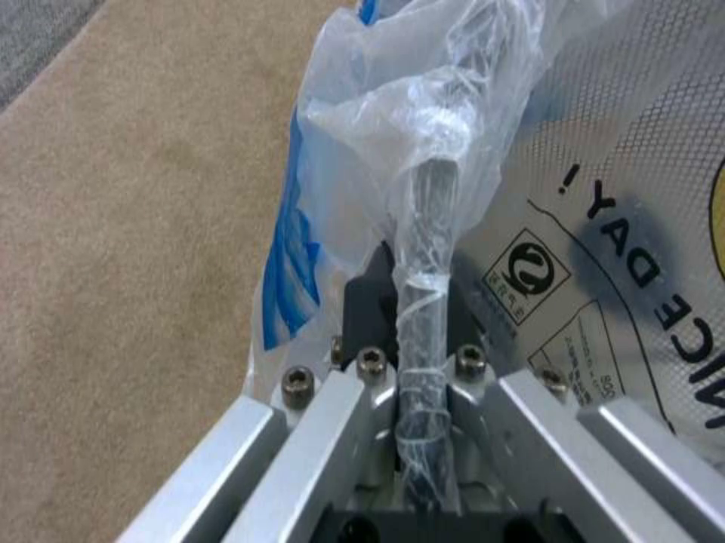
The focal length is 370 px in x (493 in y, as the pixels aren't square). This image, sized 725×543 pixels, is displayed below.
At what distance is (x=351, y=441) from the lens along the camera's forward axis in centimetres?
8.3

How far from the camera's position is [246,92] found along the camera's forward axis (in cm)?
47.7

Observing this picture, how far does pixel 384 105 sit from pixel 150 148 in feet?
1.388

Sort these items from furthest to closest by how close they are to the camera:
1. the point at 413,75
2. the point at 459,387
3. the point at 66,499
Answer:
1. the point at 66,499
2. the point at 413,75
3. the point at 459,387

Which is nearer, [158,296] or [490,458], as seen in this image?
[490,458]

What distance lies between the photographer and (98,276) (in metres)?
0.392

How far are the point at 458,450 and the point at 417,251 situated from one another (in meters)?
0.042

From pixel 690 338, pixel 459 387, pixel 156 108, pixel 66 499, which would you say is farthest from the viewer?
pixel 156 108

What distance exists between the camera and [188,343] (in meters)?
0.385

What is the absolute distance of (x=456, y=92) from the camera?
112mm

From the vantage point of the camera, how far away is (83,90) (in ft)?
1.472

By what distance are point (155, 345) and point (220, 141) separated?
0.646 feet

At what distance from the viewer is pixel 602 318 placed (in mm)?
246

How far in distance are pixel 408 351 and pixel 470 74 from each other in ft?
0.218

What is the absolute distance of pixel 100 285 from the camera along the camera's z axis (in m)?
0.389

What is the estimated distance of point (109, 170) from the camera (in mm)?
425

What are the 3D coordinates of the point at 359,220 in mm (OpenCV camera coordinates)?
(-1, -16, 147)

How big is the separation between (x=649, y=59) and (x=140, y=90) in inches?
20.21

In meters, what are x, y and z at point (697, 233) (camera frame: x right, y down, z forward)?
(0.169, -0.016, 0.186)

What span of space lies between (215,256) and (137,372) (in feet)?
0.386

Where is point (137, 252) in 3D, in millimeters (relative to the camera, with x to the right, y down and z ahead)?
(-250, -19, 404)

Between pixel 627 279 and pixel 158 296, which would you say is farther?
pixel 158 296

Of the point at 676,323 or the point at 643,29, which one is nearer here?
the point at 643,29
